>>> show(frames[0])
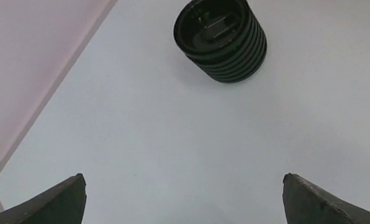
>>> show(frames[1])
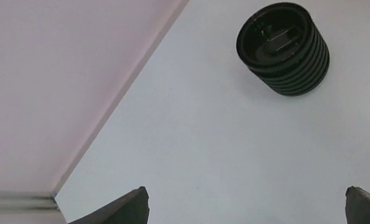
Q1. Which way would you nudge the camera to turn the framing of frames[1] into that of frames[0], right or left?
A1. Right.

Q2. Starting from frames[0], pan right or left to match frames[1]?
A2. Left.

